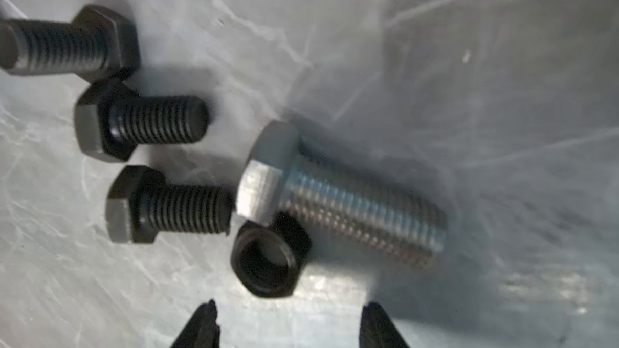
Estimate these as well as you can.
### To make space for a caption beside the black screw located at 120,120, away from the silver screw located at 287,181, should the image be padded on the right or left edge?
left

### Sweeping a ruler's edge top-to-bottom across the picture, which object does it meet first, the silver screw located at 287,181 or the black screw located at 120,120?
the black screw

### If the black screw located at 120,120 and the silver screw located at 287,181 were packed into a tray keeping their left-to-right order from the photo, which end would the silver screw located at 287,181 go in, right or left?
right

